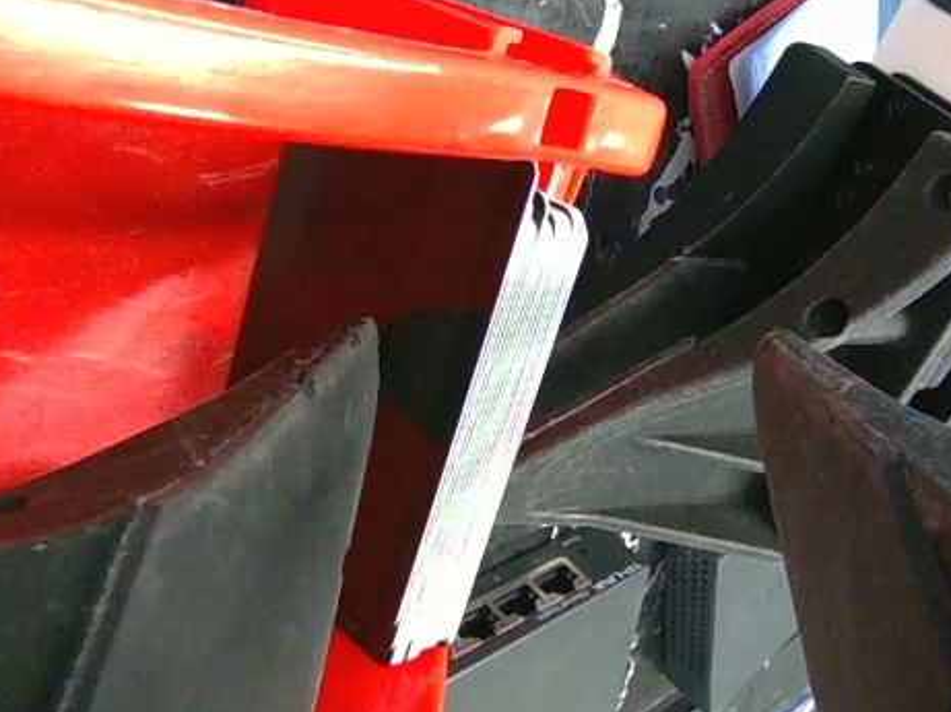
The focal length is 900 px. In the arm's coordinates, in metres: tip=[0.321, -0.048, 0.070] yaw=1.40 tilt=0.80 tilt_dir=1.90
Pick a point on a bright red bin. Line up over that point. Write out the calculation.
Bright red bin: pixel (5, 122)
Spot straight below the gripper: (391, 225)
Offset right in the picture: about -0.061 m
Offset up in the picture: about 0.039 m
Picture right, in the arm's axes = (cos(yaw), sin(yaw)) = (cos(1.40), sin(1.40)) = (0.170, 0.985)
Picture up, in the arm's axes = (-sin(yaw), cos(yaw)) = (-0.985, 0.170)
Move = offset right * picture right + offset up * picture up = -0.061 * (0.170, 0.985) + 0.039 * (-0.985, 0.170) = (-0.049, -0.053) m
Target = tip + move = (0.321, -0.048) + (-0.049, -0.053) = (0.272, -0.101) m
Length of the move = sqrt((-0.049)^2 + (-0.053)^2) = 0.072 m
Lined up before moving (within 0.02 m)? 0.072 >= 0.02, so no
